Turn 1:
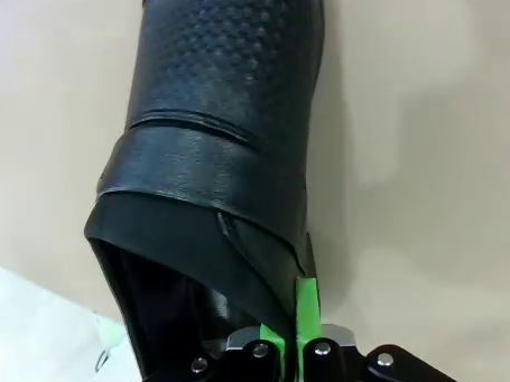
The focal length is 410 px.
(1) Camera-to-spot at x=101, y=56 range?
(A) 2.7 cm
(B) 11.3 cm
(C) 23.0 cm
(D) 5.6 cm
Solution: C
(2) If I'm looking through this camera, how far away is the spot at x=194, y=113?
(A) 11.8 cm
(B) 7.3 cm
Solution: A
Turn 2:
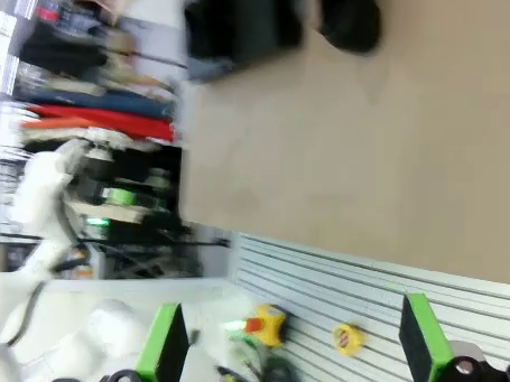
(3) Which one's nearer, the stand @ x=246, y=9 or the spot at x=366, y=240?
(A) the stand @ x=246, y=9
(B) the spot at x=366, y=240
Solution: B
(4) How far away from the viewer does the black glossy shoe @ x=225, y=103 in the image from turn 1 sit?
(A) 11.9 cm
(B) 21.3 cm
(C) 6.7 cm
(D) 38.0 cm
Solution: A
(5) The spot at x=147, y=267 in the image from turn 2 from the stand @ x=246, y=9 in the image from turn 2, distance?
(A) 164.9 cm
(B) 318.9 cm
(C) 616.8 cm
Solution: B
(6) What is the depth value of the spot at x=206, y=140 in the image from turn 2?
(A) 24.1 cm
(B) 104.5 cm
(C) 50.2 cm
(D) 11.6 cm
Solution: B
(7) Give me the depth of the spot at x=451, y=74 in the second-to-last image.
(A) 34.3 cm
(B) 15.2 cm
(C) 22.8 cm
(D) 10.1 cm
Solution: B
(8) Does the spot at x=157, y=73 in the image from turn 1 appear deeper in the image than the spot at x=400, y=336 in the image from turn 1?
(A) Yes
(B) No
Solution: B
